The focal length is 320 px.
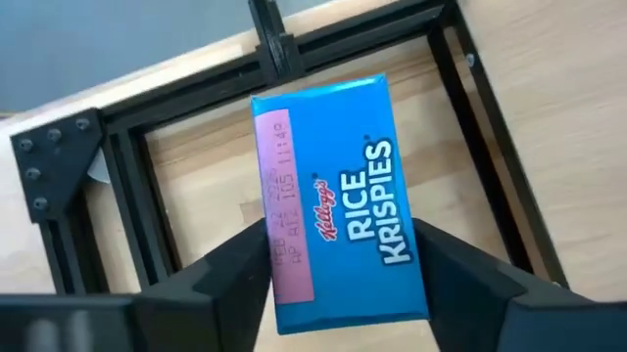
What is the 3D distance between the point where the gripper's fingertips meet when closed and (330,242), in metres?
0.021

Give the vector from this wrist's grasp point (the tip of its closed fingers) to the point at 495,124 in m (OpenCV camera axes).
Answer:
(0.087, -0.049, 0.062)

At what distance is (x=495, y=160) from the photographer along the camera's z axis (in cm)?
18.8

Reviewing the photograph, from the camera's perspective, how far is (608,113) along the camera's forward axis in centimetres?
16.0

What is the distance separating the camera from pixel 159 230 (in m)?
0.200

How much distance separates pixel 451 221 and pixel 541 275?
0.054 meters

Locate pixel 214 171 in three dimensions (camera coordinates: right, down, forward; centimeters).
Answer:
(-6.9, -0.5, 21.5)

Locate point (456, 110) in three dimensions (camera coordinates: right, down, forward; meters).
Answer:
(0.091, -0.044, 0.204)

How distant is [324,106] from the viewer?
93 mm

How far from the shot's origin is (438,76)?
207 millimetres

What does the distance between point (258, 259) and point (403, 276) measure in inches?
1.56

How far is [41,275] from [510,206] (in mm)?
291

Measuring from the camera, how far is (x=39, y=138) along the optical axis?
0.644 feet

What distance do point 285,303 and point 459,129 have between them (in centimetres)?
16.8

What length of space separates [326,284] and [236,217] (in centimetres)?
13.5

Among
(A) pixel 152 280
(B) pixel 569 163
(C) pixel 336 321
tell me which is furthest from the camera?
(A) pixel 152 280

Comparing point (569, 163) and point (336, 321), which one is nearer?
point (336, 321)

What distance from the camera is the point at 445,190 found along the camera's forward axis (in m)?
0.204

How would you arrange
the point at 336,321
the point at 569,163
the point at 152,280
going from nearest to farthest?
the point at 336,321, the point at 569,163, the point at 152,280

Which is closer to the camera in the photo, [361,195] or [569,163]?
[361,195]

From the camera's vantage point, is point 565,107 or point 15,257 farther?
point 15,257

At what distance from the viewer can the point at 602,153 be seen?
0.158 metres

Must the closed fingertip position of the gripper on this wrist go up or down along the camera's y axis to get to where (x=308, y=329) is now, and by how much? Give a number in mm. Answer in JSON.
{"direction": "down", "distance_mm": 22}

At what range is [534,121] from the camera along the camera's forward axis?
0.161 metres

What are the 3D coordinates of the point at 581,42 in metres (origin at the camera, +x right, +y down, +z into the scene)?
(0.138, -0.071, 0.163)

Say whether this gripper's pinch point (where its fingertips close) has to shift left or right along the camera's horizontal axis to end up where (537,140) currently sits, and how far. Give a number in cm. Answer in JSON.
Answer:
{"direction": "right", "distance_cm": 10.3}

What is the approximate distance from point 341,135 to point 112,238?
0.198 m
